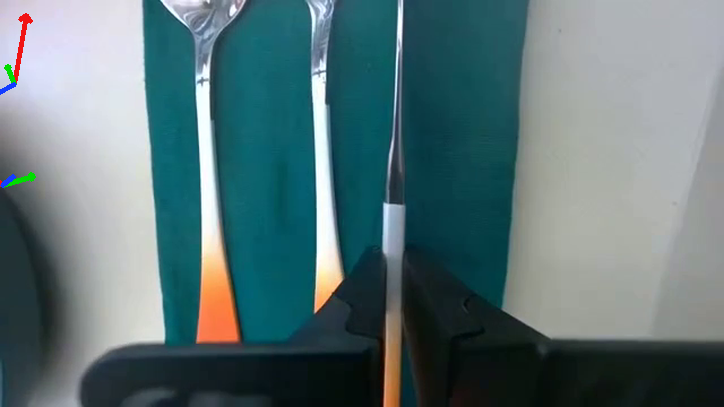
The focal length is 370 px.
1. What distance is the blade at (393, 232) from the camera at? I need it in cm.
10 centimetres
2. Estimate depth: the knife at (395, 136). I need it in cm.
10 centimetres
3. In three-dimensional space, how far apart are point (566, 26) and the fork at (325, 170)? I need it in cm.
7 centimetres
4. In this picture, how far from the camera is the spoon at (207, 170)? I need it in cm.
12 centimetres
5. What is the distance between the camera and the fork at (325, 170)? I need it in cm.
11 centimetres
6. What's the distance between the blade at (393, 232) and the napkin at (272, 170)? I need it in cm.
4 centimetres
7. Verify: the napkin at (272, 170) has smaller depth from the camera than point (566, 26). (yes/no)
no
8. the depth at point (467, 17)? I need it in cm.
10 centimetres
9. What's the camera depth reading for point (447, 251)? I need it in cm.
11 centimetres
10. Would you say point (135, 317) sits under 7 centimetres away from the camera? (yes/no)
no
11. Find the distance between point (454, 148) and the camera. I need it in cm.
10 centimetres
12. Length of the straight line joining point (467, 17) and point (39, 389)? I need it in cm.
25 centimetres
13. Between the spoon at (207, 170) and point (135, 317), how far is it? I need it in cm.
9 centimetres
